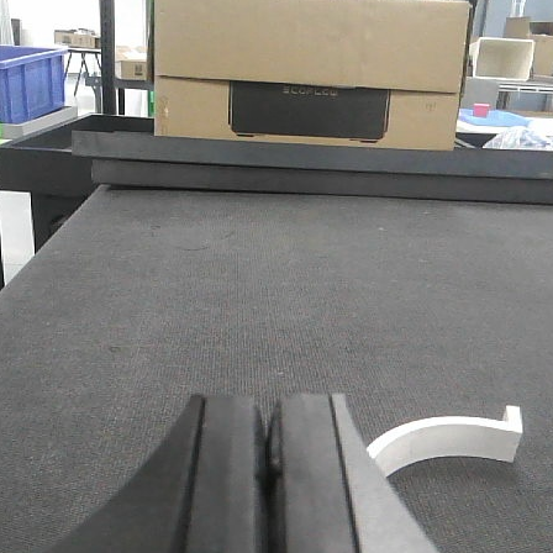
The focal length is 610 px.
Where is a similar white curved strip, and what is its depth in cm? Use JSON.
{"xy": [412, 442], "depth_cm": 34.6}
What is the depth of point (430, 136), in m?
0.934
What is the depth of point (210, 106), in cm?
89.8
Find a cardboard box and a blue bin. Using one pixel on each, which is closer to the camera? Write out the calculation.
Cardboard box: at (356, 78), depth ~ 90.1 cm
Blue bin: at (12, 78), depth ~ 137.8 cm
Compare the depths: 90.1 < 137.8
Closer to the camera: cardboard box
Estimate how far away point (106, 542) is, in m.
0.067
